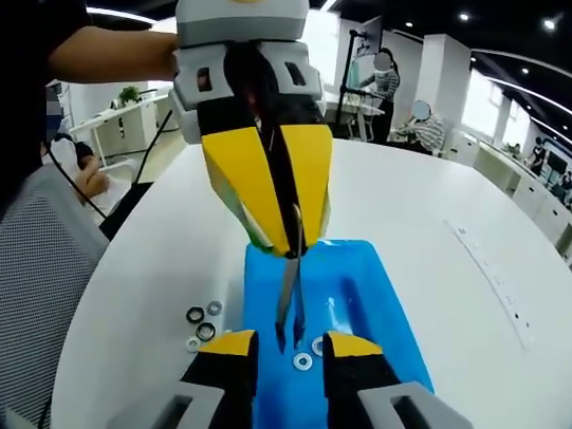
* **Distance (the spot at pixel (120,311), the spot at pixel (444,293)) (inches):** 15.0
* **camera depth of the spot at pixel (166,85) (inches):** 136.4
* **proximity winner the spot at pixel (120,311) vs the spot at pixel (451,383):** spot at pixel (451,383)
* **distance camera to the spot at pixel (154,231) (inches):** 10.9
